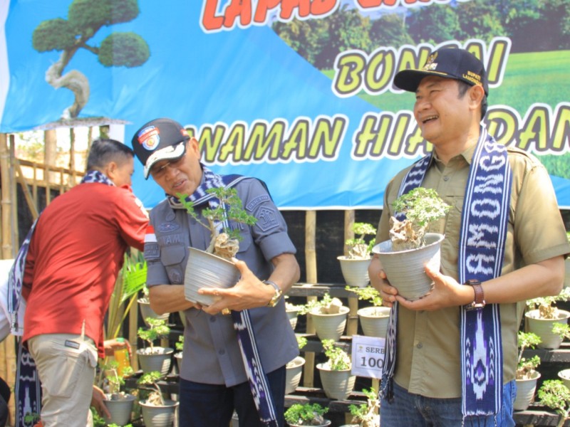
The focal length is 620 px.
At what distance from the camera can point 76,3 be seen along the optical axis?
456 centimetres

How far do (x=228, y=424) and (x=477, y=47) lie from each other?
247 cm

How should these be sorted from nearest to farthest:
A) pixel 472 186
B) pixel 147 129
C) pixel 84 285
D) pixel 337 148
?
pixel 472 186, pixel 147 129, pixel 84 285, pixel 337 148

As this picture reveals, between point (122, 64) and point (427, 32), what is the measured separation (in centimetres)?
209

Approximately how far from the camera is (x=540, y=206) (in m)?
1.69

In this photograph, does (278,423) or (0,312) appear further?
(0,312)

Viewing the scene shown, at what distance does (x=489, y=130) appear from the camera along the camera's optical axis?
11.3 ft

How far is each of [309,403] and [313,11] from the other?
2.45 meters

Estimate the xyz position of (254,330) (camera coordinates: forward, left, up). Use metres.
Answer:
(2.18, 0.11, -0.41)

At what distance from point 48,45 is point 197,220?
3.08 m

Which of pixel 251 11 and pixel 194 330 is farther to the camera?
pixel 251 11

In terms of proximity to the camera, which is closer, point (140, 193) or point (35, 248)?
point (35, 248)

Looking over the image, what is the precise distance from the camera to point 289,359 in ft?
7.32

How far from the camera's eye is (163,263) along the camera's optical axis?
7.46 ft

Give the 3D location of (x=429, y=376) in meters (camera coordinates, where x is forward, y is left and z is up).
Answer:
(1.76, -0.41, -0.47)

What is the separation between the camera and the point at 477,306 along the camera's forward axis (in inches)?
65.5

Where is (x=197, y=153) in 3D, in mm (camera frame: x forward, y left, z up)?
(2309, 326, 225)

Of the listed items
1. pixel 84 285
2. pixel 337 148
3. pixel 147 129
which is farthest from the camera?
pixel 337 148

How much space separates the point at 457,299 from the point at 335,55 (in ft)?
8.12

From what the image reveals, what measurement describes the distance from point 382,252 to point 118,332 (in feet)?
11.5

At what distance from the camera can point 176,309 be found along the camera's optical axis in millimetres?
2199

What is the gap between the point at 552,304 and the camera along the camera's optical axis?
373cm

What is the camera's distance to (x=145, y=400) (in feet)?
13.8
